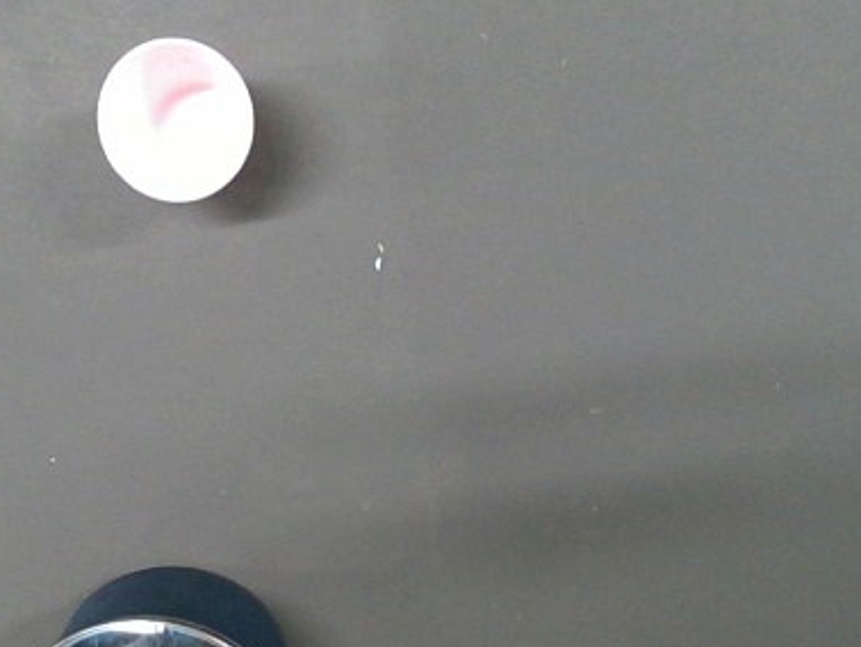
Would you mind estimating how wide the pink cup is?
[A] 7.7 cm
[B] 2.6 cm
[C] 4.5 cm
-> A
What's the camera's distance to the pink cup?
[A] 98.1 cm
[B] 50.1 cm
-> B
